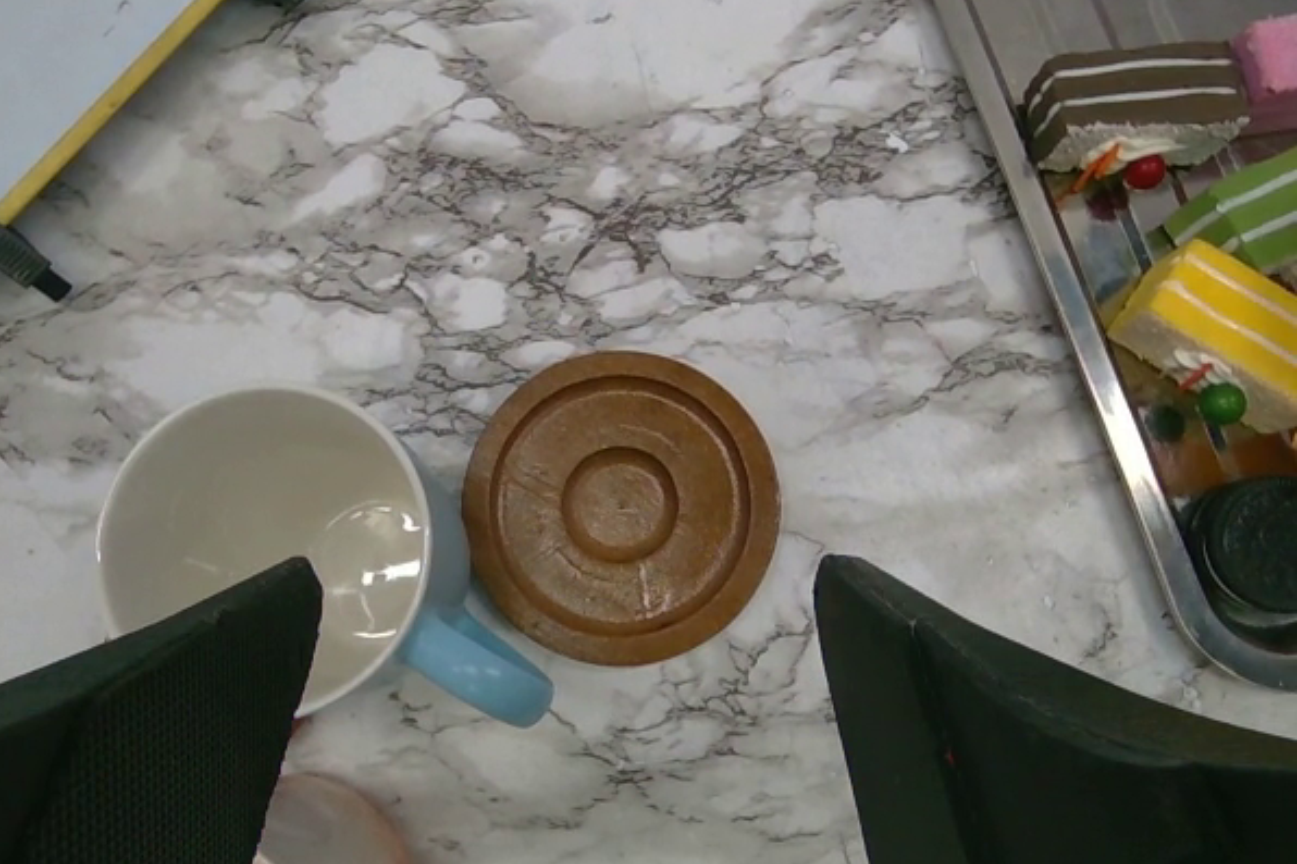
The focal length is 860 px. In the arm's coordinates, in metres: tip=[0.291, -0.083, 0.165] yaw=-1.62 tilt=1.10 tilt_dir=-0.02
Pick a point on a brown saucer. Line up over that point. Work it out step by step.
Brown saucer: at (623, 486)
Going straight down, the gripper lands at: (607, 618)
Error right in the picture: about 0.006 m
Error up in the picture: about 0.045 m
Picture right, in the arm's axes = (cos(yaw), sin(yaw)) = (cos(-1.62), sin(-1.62)) = (-0.049, -0.999)
Picture up, in the arm's axes = (-sin(yaw), cos(yaw)) = (0.999, -0.049)
Move = error right * picture right + error up * picture up = 0.006 * (-0.049, -0.999) + 0.045 * (0.999, -0.049) = (0.045, -0.008) m
New position = tip + move = (0.291, -0.083) + (0.045, -0.008) = (0.336, -0.091) m
Length of the move = sqrt(0.045^2 + (-0.008)^2) = 0.046 m
Lined up before the move (within 0.02 m)? 0.046 >= 0.02, so no
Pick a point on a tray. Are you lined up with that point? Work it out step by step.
Tray: at (1023, 1)
Going straight down, the gripper lands at: (607, 618)
Error right in the picture: about 0.165 m
Error up in the picture: about 0.237 m
Picture right, in the arm's axes = (cos(yaw), sin(yaw)) = (cos(-1.62), sin(-1.62)) = (-0.049, -0.999)
Picture up, in the arm's axes = (-sin(yaw), cos(yaw)) = (0.999, -0.049)
Move = error right * picture right + error up * picture up = 0.165 * (-0.049, -0.999) + 0.237 * (0.999, -0.049) = (0.229, -0.176) m
New position = tip + move = (0.291, -0.083) + (0.229, -0.176) = (0.520, -0.259) m
Length of the move = sqrt(0.229^2 + (-0.176)^2) = 0.289 m
Lined up (within 0.02 m)? 0.289 >= 0.02, so no
